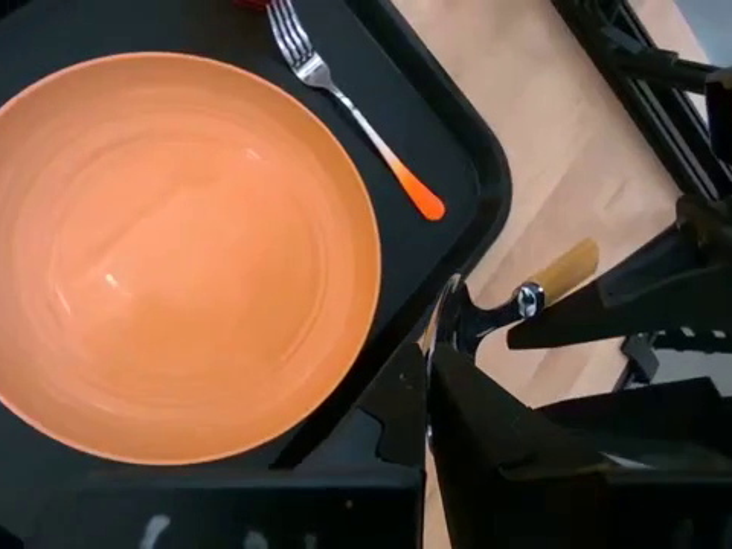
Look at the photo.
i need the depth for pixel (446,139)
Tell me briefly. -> Along the camera's viewing axis, pixel (446,139) is 424 mm out.
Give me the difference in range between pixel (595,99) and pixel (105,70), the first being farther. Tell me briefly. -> The depth gap between pixel (105,70) and the farther pixel (595,99) is 217 mm.
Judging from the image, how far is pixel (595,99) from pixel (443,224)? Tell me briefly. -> The Euclidean distance from pixel (595,99) to pixel (443,224) measures 242 mm.
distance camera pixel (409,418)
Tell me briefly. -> Pixel (409,418) is at a depth of 68 mm.
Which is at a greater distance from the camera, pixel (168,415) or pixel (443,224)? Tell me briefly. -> Between pixel (168,415) and pixel (443,224), the more distant from the lens is pixel (443,224).
